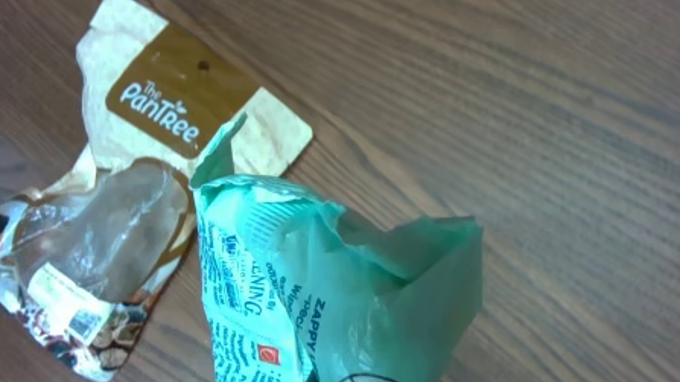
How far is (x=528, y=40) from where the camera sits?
0.992ft

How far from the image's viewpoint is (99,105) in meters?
0.311

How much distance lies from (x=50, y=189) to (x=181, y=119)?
5.53 inches

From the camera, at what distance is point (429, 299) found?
0.077 meters

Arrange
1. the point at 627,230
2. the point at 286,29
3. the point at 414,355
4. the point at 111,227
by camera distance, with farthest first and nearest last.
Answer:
1. the point at 286,29
2. the point at 111,227
3. the point at 627,230
4. the point at 414,355

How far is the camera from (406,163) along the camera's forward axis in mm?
310

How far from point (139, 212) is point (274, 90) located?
0.118m

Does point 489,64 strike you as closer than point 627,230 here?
No

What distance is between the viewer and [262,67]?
347mm

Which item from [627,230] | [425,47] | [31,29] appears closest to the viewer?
[627,230]

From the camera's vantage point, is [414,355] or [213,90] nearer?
[414,355]

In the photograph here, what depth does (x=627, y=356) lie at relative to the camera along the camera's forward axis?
0.851 feet

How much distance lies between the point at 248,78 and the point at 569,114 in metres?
0.199

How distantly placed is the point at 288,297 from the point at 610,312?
0.805 feet

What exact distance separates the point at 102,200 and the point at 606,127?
30.2 centimetres

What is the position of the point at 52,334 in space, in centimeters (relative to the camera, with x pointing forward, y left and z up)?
(32.4, 18.0, -9.1)

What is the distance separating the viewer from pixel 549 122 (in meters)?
0.291

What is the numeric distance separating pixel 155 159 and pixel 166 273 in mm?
79

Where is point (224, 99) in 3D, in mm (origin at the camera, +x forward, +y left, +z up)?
(308, 69, 55)

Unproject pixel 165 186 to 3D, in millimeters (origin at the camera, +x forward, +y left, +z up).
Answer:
(290, 98, 2)

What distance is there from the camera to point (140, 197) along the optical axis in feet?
0.964

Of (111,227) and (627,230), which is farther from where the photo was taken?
(111,227)

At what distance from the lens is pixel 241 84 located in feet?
1.035
